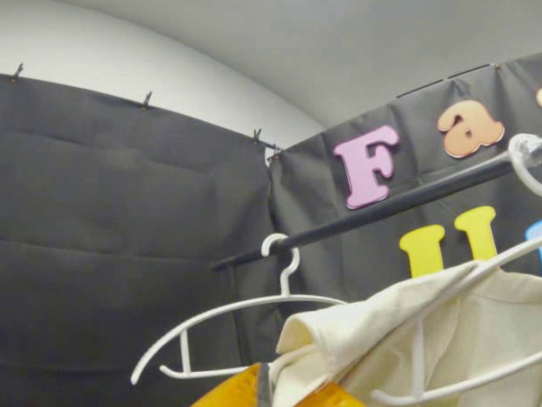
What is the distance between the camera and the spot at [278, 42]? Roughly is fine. The distance from the camera to the spot at [278, 42] is 212 cm.
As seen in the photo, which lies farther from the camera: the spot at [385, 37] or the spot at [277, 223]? Depth comparison of the spot at [385, 37] and the spot at [277, 223]: the farther is the spot at [385, 37].
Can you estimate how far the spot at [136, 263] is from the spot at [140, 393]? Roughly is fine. The 3D distance between the spot at [140, 393] and the spot at [136, 263] comes to 44 cm.
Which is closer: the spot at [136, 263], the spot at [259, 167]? Comparing the spot at [136, 263] and the spot at [259, 167], the smaller distance from the camera belongs to the spot at [136, 263].
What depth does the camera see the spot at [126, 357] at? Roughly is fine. Measured from the camera, the spot at [126, 357] is 60 cm away.
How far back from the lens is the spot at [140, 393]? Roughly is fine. Relative to the camera, the spot at [140, 393] sits at a depth of 56 cm.
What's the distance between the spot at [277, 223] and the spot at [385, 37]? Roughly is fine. The segment joining the spot at [277, 223] and the spot at [385, 37] has a length of 212 cm.
